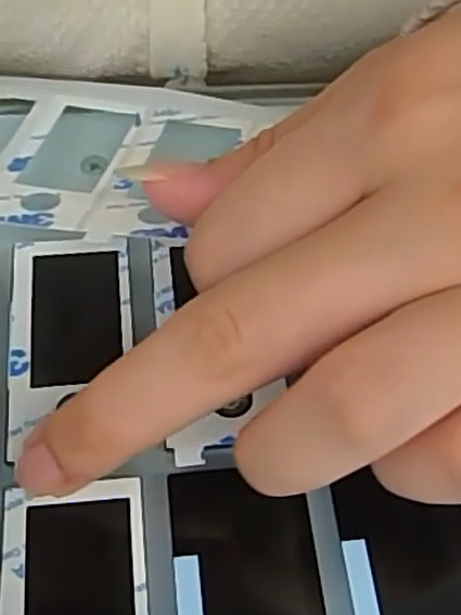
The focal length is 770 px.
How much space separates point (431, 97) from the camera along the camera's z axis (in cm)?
12.7

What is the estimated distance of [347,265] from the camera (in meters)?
0.125

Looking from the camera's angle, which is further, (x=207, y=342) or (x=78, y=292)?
(x=78, y=292)

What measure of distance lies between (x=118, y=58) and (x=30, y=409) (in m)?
0.135

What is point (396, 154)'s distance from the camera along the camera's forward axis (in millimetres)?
126

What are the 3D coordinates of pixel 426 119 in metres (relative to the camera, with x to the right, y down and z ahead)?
(0.030, -0.028, 0.125)

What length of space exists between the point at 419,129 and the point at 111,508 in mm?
90

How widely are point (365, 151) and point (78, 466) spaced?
0.075 m

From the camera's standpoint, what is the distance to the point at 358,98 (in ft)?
0.434

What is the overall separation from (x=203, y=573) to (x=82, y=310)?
0.226ft

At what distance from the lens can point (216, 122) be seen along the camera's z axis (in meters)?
0.215

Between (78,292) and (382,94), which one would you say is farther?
(78,292)

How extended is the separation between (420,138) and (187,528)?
0.082 meters

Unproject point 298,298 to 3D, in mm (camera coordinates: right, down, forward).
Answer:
(11, -1, 125)

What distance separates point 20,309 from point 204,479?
6.1 centimetres

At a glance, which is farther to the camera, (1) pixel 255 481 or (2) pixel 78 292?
(2) pixel 78 292

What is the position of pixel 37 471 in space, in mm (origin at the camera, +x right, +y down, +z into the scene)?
(-37, 32, 145)

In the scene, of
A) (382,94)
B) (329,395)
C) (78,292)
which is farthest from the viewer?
(78,292)

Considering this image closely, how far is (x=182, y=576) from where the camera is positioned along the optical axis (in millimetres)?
142

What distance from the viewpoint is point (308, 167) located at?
136 millimetres

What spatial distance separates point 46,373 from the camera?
168mm

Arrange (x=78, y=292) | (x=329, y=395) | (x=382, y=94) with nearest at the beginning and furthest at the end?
(x=329, y=395) < (x=382, y=94) < (x=78, y=292)

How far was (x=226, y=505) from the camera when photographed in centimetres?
14.9
